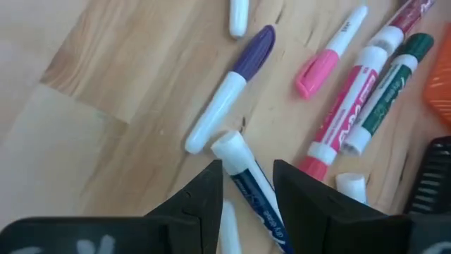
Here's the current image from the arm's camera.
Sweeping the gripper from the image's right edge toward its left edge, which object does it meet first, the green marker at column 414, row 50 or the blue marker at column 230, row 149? The green marker.
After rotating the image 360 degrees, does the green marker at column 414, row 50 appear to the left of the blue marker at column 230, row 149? No.
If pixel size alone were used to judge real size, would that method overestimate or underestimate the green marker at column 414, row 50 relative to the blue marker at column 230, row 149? Underestimate.
